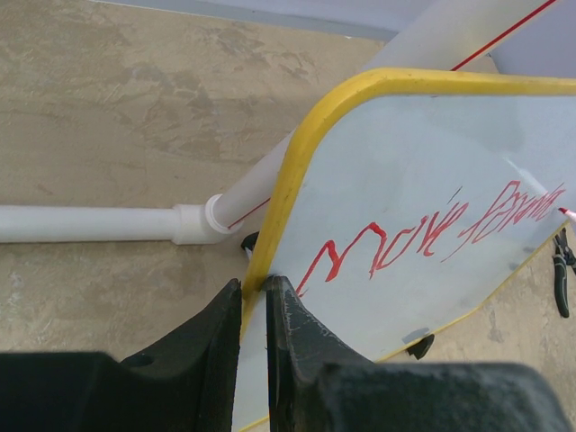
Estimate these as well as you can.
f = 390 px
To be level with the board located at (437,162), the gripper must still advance 3.8 centimeters.
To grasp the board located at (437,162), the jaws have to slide right.
